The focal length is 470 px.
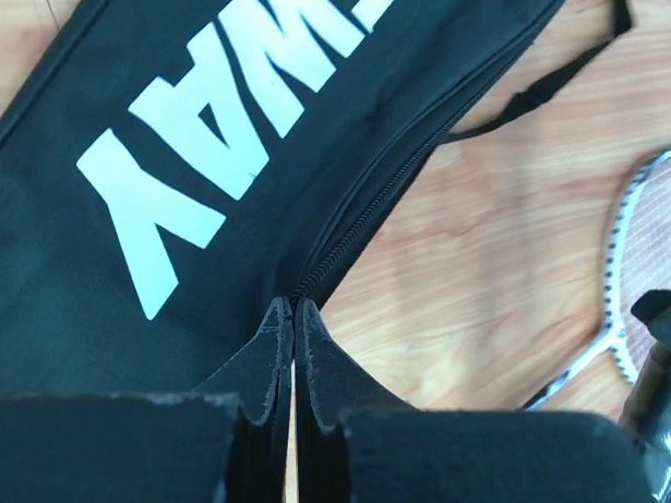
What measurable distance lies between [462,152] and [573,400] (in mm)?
207

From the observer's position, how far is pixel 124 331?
0.603ft

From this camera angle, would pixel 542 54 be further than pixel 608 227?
No

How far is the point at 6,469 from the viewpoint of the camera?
0.029 m

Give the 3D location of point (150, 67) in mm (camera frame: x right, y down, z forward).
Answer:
(-74, -73, 181)

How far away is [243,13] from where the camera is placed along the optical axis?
20.0 cm

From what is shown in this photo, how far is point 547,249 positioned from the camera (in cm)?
32.6

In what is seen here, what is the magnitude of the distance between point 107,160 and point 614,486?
0.186m

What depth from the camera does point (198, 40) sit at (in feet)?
0.625

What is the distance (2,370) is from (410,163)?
0.651 ft

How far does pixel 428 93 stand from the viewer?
0.251 m

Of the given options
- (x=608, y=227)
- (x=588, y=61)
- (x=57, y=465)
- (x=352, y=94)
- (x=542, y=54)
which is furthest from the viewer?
(x=608, y=227)

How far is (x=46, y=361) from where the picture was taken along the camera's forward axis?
16.9 centimetres

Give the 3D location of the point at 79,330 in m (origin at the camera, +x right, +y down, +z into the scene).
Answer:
(-0.099, 0.031, 0.175)

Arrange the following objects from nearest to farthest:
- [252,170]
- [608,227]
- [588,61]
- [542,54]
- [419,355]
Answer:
1. [252,170]
2. [419,355]
3. [542,54]
4. [588,61]
5. [608,227]

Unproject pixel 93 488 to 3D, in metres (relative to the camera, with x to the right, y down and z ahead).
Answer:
(-0.015, 0.015, 0.029)

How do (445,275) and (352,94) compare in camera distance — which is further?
(445,275)

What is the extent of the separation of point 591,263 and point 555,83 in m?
0.130

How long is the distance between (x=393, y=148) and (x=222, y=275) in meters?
0.105

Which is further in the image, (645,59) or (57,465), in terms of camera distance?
(645,59)

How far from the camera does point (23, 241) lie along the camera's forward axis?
0.162m

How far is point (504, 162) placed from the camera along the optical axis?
300 millimetres

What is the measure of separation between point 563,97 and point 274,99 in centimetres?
21.6
